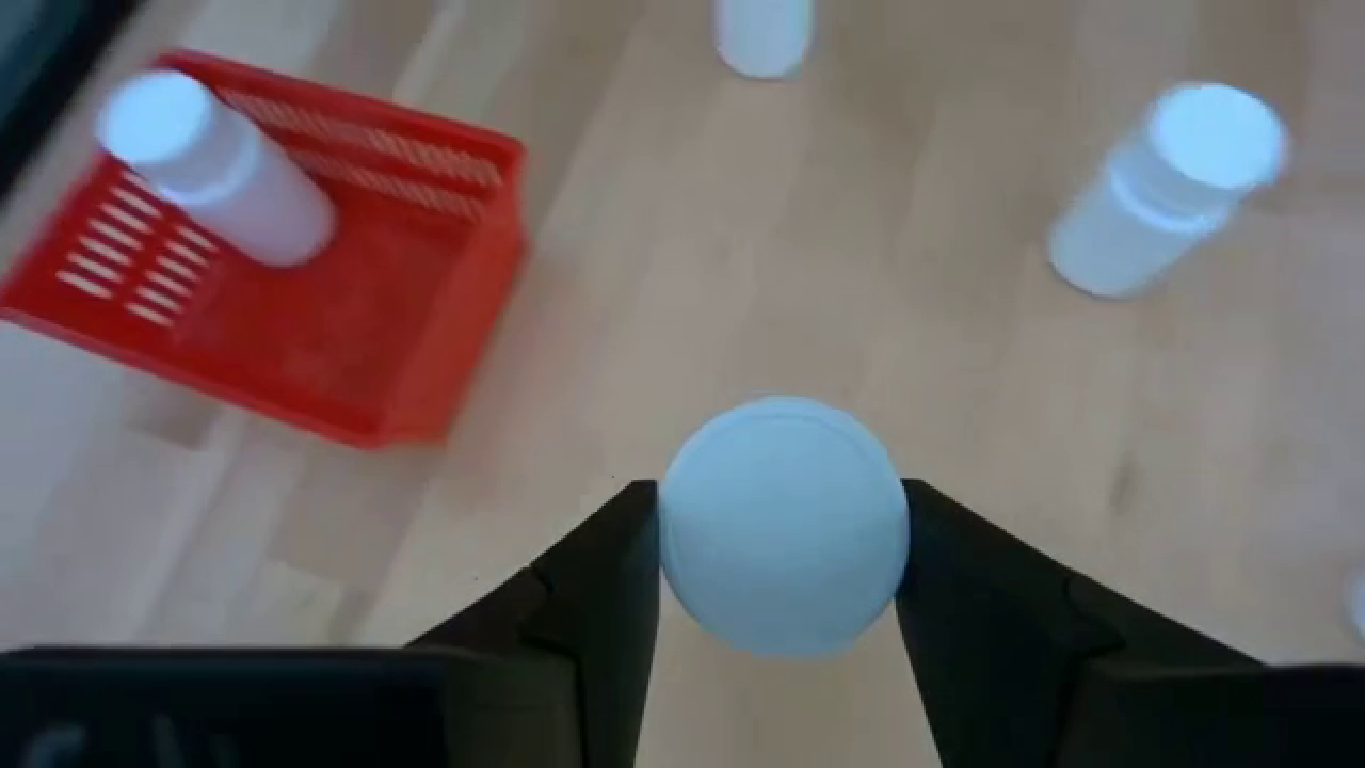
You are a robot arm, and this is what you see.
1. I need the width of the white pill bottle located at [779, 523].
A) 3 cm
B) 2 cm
A
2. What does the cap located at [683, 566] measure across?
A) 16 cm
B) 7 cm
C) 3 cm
C
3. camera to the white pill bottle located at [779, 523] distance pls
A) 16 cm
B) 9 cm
B
